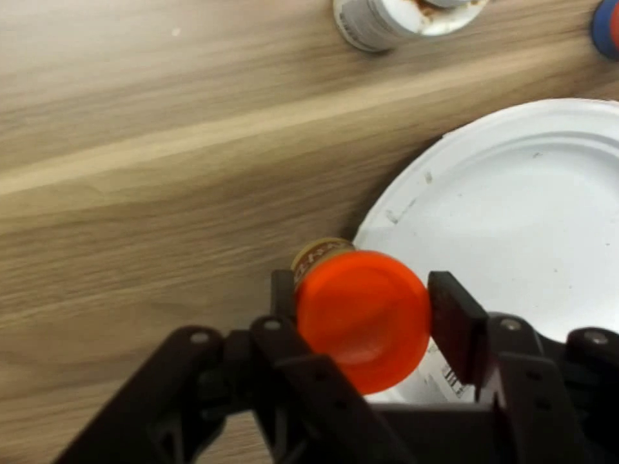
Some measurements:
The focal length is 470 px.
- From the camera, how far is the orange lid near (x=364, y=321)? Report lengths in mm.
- 162 mm
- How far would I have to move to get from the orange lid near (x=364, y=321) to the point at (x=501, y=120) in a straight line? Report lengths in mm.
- 132 mm
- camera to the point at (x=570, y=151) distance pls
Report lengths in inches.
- 10.1 in
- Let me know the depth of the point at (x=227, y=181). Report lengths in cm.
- 24.3 cm
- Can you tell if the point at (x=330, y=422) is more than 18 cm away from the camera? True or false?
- False
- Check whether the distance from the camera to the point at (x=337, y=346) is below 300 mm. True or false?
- True
